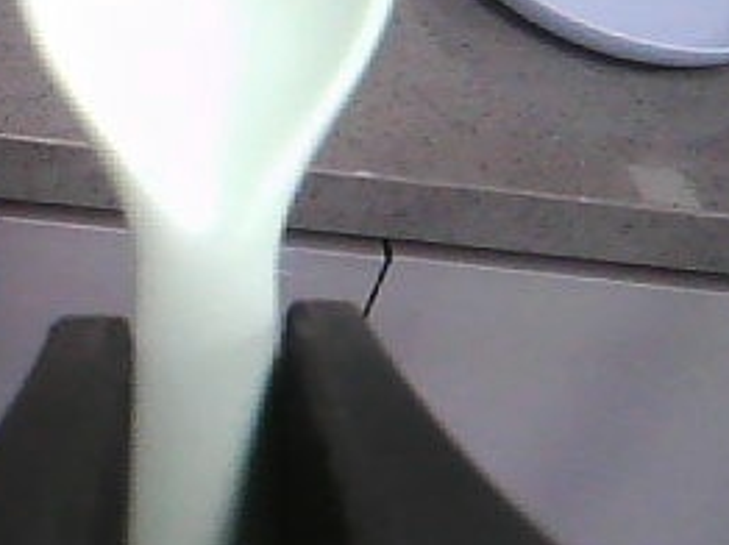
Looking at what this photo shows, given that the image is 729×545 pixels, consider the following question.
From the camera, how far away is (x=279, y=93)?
0.419 feet

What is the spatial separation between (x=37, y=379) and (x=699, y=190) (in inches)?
25.14

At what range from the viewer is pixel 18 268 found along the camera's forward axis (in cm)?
67.3

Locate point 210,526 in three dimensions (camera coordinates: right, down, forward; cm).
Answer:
(-1.3, 2.1, 11.6)

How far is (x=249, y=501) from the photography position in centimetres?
12.0

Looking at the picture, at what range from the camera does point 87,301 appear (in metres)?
0.698

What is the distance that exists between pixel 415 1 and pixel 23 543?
695 millimetres

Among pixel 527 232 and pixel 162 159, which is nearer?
pixel 162 159

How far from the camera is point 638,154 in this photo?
718 millimetres

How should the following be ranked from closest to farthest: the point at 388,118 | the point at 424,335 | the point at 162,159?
1. the point at 162,159
2. the point at 388,118
3. the point at 424,335

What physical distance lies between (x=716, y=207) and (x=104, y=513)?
64.5 cm

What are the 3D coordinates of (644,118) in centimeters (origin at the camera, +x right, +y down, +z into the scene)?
(14.5, -8.2, 74.0)

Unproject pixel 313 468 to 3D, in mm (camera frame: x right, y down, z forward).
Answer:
(-4, 14, 102)

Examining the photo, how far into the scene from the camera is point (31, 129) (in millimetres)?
610

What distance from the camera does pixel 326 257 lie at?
0.699 meters

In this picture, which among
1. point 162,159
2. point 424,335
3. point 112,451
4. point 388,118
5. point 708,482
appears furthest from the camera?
point 708,482

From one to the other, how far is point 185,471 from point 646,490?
80.5cm

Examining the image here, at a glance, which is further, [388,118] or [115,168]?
[388,118]

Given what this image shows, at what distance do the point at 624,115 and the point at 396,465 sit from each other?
66.4 cm

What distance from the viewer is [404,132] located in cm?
68.0

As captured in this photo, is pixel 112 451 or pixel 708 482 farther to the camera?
pixel 708 482

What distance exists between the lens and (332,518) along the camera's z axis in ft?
0.314

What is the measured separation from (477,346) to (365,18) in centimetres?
64.2
